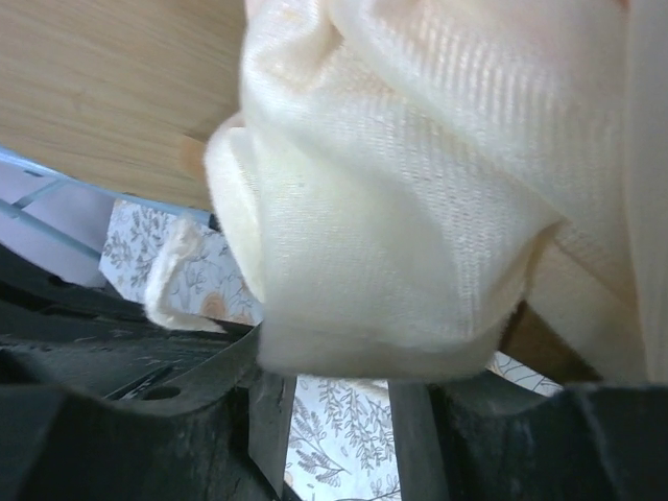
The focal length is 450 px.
Check the distance from my fingertips to the floral cloth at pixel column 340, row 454. Answer in a sentence.
Answer: I estimate 13.9 centimeters.
